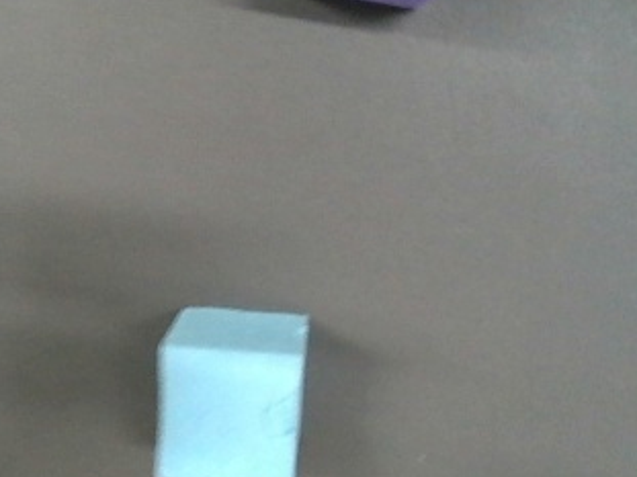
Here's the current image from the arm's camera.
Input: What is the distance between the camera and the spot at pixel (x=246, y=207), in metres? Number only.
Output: 0.368
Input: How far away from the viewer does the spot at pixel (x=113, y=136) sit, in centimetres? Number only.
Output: 36.2
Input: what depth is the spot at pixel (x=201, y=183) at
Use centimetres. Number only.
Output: 36.6
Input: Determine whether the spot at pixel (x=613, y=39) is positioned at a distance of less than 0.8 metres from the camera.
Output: yep
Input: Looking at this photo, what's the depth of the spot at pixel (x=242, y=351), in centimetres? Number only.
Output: 32.3
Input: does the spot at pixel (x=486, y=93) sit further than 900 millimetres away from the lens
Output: nope
